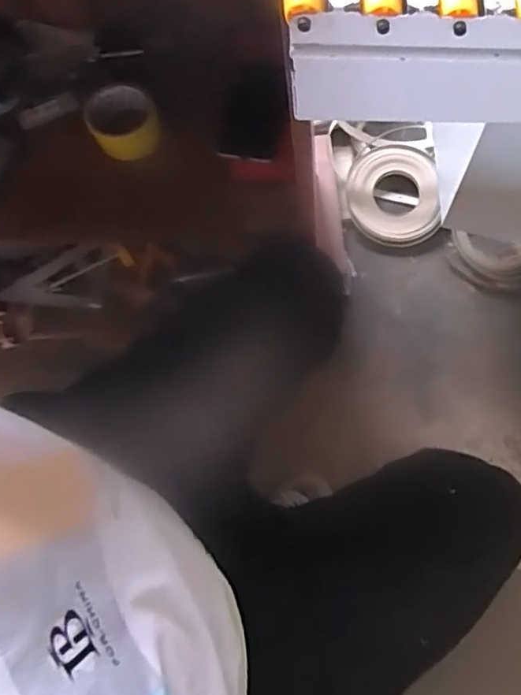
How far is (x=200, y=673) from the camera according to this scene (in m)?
0.417

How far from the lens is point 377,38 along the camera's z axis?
0.346 metres

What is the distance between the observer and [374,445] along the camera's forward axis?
1191 millimetres

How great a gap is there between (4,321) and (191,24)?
68.6 centimetres

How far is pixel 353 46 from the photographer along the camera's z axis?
354mm

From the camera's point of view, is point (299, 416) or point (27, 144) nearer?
point (27, 144)

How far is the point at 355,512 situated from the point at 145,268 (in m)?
0.746

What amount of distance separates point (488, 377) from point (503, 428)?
0.109m

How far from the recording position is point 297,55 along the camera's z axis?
14.33 inches

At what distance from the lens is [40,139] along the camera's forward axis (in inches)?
32.30

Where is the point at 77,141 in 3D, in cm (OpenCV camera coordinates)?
(-24.1, -28.6, 81.6)

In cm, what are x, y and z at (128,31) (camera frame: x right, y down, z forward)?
(-18.2, -45.2, 81.7)

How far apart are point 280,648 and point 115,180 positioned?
23.59 inches

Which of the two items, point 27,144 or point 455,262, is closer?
point 27,144

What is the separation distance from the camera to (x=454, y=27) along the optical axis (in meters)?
0.332

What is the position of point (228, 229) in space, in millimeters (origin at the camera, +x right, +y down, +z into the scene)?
(-37, -164, 790)

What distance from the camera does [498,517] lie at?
0.605 meters

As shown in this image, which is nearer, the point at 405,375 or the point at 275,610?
the point at 275,610

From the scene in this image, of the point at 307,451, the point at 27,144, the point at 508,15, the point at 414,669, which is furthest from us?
the point at 307,451

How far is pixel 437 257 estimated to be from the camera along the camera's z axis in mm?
1235

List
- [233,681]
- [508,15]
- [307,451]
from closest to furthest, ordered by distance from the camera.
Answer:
[508,15]
[233,681]
[307,451]

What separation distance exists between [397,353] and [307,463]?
0.297 metres

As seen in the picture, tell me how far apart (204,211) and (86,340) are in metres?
0.541
